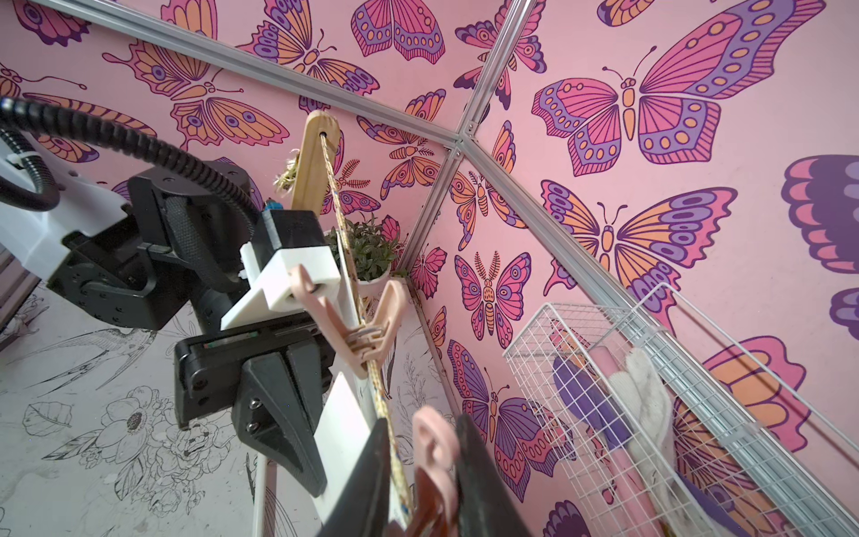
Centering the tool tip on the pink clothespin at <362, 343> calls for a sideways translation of 27 millimetres to the left.
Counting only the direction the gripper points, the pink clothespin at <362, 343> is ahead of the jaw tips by 41 millimetres.
